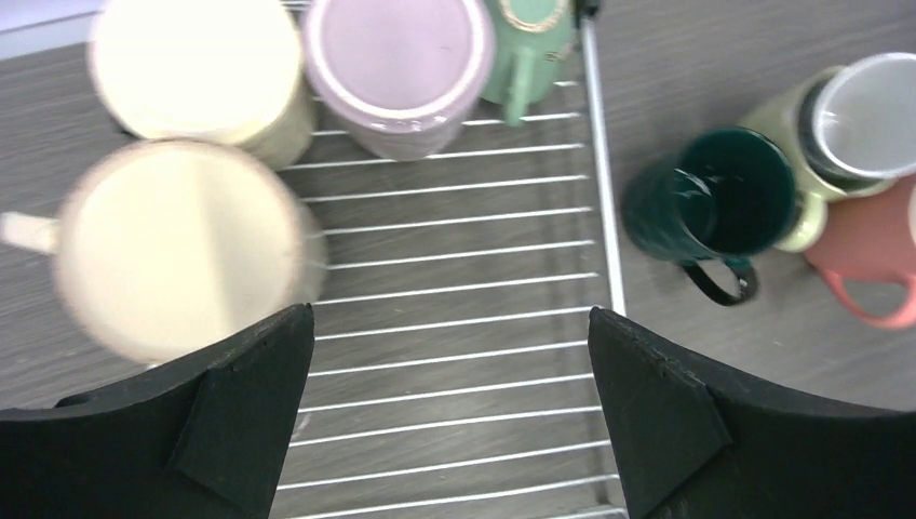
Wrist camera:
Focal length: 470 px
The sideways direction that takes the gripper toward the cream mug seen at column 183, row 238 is left.
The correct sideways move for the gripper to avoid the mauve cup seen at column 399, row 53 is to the right.
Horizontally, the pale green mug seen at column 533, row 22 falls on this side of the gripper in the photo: right
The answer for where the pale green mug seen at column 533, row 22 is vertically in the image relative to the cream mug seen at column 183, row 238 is up.
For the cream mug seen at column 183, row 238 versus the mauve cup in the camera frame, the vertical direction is down.
